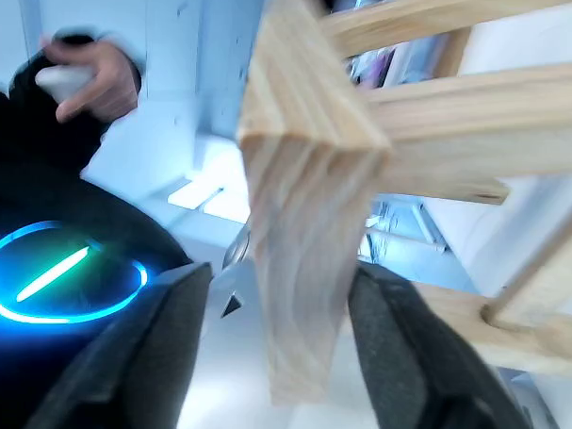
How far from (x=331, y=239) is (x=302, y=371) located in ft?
0.238

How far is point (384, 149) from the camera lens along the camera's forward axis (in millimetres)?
66

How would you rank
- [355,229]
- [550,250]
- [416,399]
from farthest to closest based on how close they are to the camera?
[550,250] → [355,229] → [416,399]

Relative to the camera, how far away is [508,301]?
11.9cm

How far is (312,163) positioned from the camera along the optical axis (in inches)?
2.68

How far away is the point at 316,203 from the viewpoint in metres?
0.073

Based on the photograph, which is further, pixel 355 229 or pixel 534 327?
pixel 534 327

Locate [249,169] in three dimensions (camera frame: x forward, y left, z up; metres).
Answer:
(0.070, 0.009, 0.011)

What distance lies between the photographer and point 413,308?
65mm

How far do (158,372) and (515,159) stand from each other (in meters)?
0.108

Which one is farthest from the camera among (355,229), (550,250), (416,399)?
(550,250)

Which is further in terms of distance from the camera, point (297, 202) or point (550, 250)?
point (550, 250)

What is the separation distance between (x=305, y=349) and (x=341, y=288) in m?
0.034

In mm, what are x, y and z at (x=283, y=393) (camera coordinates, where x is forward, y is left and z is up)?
(124, 1, -81)

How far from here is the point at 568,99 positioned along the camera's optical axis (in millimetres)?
77

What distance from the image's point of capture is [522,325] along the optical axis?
12.5 centimetres

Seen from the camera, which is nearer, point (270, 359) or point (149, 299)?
point (149, 299)

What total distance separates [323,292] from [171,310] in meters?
0.045

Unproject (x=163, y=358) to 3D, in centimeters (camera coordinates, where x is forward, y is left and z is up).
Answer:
(6.6, 2.9, -3.5)

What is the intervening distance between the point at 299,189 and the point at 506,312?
0.116 meters

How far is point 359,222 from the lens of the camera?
0.075 meters

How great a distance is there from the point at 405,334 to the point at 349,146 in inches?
1.70

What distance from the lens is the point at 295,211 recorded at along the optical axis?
0.243 ft
